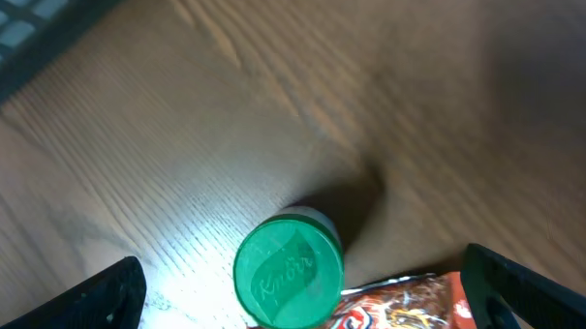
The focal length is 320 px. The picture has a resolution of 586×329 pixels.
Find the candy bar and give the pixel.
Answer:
(400,309)

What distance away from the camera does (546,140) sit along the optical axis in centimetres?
24.3

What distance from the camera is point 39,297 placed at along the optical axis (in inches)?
11.51

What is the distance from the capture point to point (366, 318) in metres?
0.237

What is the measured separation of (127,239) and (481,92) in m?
0.329

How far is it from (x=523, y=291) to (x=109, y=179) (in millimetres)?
310

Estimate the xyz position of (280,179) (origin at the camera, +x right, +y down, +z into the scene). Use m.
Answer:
(-0.011, 0.013, 0.268)

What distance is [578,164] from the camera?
0.785 feet

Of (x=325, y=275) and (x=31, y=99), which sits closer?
(x=325, y=275)

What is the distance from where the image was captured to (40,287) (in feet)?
0.960

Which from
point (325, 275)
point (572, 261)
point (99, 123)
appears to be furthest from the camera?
point (99, 123)

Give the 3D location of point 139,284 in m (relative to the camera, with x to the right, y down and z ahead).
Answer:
(-0.044, 0.034, 0.089)

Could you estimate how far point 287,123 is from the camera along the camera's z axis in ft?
0.884

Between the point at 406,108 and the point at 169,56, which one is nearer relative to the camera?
the point at 406,108

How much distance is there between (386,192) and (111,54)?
0.911ft

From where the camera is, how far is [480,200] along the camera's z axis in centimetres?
24.7

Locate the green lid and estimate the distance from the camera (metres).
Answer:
(286,275), 0.182 metres

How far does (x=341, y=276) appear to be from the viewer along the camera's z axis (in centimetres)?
17.9

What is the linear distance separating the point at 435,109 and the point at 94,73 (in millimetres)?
307
